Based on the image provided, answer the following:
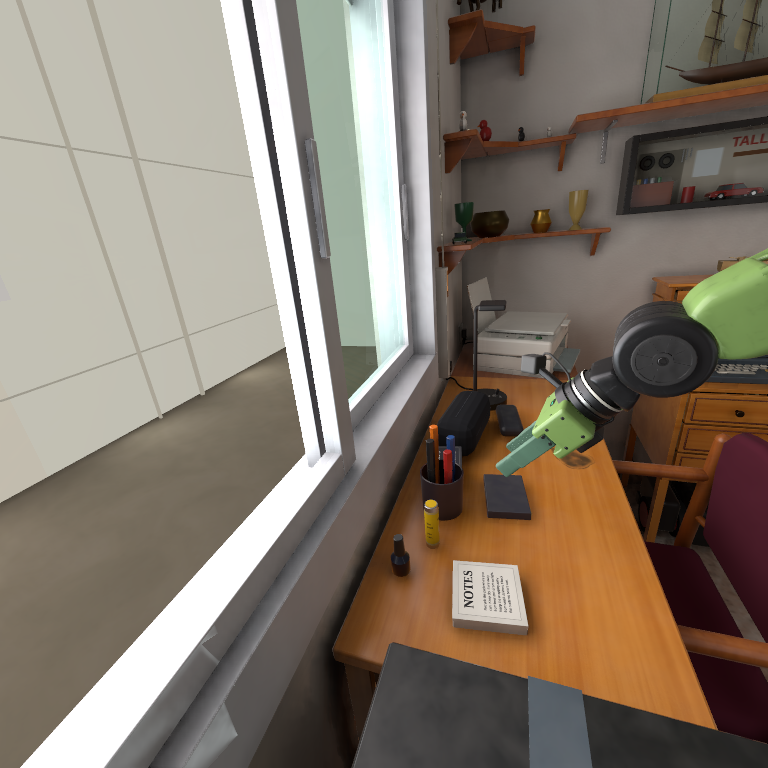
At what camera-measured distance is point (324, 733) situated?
0.561m

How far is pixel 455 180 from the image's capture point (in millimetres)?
1489

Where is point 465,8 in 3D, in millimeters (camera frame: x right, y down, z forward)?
(305, -1407, 1414)

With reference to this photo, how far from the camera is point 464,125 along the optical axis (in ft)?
3.940

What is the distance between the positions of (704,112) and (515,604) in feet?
5.644

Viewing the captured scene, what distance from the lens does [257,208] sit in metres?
4.274

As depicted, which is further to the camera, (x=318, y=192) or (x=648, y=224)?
(x=648, y=224)

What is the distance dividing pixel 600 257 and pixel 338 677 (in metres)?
1.708

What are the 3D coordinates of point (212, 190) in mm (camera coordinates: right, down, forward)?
(-1652, -1864, 3636)

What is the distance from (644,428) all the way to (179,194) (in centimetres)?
381.3

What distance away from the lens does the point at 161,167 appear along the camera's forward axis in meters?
3.109

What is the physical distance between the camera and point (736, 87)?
1132 millimetres

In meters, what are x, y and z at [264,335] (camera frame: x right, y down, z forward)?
(-1.422, -0.577, 4.492)

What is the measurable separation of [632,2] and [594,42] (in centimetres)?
13.6

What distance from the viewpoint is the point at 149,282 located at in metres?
3.051

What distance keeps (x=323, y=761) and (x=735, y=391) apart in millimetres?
1487

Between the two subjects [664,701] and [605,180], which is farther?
[605,180]

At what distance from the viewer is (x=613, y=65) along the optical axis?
134.9cm

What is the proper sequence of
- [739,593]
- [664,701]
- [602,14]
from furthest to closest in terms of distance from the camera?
1. [602,14]
2. [739,593]
3. [664,701]

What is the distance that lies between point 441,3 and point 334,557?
150.3 cm

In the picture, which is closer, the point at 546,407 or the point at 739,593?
the point at 546,407

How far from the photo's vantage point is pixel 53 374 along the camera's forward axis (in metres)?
2.438

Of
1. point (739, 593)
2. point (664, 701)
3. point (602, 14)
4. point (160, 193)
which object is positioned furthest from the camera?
point (160, 193)
